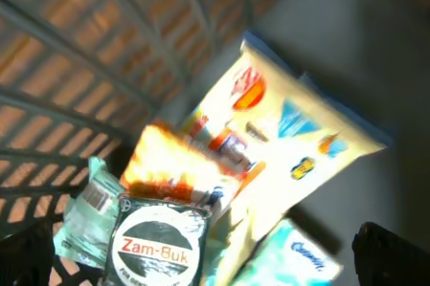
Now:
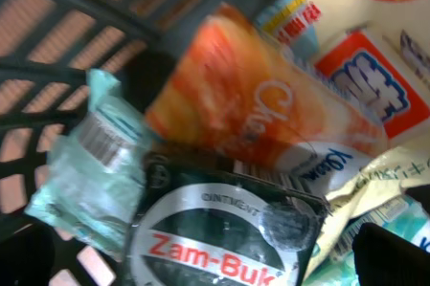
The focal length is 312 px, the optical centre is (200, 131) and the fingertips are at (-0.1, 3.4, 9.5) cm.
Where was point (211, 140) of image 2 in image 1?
[154, 187]
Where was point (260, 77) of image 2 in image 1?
[172, 152]
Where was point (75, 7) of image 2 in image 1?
[83, 126]
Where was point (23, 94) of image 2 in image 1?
[53, 172]
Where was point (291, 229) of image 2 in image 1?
[193, 226]
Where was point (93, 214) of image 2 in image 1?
[90, 241]
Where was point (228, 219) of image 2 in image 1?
[162, 225]
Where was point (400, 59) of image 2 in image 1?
[248, 136]
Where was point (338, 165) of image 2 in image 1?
[220, 194]
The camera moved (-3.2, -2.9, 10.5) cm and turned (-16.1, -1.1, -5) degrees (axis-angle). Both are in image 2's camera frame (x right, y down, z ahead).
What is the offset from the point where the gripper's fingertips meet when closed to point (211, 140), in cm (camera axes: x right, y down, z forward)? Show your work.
In image 1: (154, 187)
Lens distortion: small
Corrected for the turn = (154, 187) rotated by (16.1, 1.1, 5) degrees = (160, 95)
Disparity in x = 160 − 211 = -51 px
Pixels from centre = 160 − 200 = -40 px
Depth = (focal length × move right − pixels from centre × move ahead) ÷ disparity = (312 × (-3.2) − (-40) × 10.5) ÷ (-51) = (-998.4 − (-420)) ÷ (-51) = -578.4 ÷ (-51) = 11.3 cm
Right of the camera = (x − centre x) × depth ÷ focal length = (211 − 200) × 11.3 ÷ 312 = 0.4 cm
Down from the camera = (y − centre y) × depth ÷ focal length = (140 − 131) × 11.3 ÷ 312 = 0.3 cm
From the fingertips = (right, down, depth) − fingertips = (0.4, 0.3, 11.3) − (-0.1, 3.4, 9.5) = (0.5, -3.1, 1.8) cm
Between the fingers? no
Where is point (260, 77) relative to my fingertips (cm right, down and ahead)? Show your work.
In image 1: (172, 152)
Lens distortion: small
Corrected for the turn = (172, 152) rotated by (16.1, 1.1, 5) degrees = (180, 61)
Disparity in x = 180 − 260 = -80 px
Pixels from centre = 180 − 200 = -20 px
Depth = (focal length × move right − pixels from centre × move ahead) ÷ disparity = (312 × (-3.2) − (-20) × 10.5) ÷ (-80) = (-998.4 − (-210)) ÷ (-80) = -788.4 ÷ (-80) = 9.9 cm
Right of the camera = (x − centre x) × depth ÷ focal length = (260 − 200) × 9.9 ÷ 312 = 1.9 cm
Down from the camera = (y − centre y) × depth ÷ focal length = (77 − 131) × 9.9 ÷ 312 = -1.7 cm
From the fingertips = (right, down, depth) − fingertips = (1.9, -1.7, 9.9) − (-0.1, 3.4, 9.5) = (2.0, -5.1, 0.4) cm
Between the fingers? no
